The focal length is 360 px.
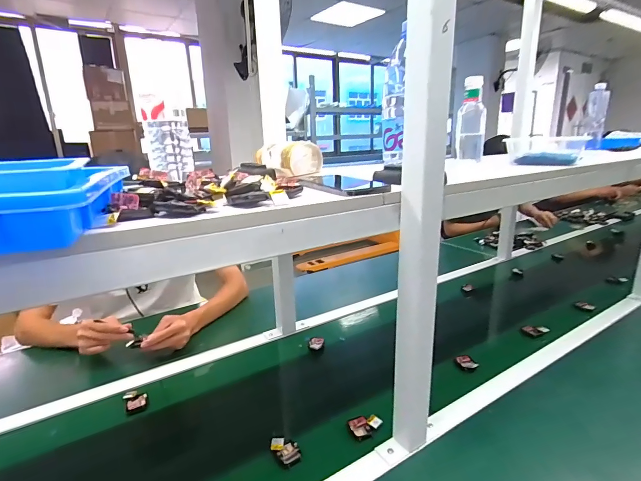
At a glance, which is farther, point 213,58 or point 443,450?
point 213,58

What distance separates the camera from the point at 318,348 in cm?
83.0

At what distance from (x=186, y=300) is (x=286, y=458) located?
751 mm

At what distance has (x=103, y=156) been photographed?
0.835m

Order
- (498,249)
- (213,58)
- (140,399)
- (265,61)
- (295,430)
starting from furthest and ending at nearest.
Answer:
1. (213,58)
2. (498,249)
3. (295,430)
4. (265,61)
5. (140,399)

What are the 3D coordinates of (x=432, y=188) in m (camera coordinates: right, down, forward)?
(0.143, -0.066, 0.463)

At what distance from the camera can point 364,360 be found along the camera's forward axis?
108.5cm

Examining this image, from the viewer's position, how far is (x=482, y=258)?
137.1cm

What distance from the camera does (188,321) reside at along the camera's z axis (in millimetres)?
879

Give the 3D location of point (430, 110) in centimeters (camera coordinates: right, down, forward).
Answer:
(13.1, -15.5, 43.3)

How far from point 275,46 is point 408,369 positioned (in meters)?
0.670

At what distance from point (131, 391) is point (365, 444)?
0.461m

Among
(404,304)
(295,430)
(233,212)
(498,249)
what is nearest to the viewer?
(233,212)

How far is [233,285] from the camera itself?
3.461 feet

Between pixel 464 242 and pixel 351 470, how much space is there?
121.2 centimetres

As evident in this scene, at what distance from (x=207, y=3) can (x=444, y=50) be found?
8.226 feet

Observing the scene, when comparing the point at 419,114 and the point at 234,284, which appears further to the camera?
the point at 234,284

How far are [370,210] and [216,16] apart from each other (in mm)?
2446

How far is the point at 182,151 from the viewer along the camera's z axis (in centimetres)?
60.8

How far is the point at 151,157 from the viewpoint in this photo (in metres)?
0.608

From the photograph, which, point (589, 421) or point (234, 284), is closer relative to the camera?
point (589, 421)

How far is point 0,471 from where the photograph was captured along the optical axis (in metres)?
0.576

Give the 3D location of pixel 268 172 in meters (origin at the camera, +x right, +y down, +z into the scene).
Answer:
(-0.095, -0.125, 0.662)
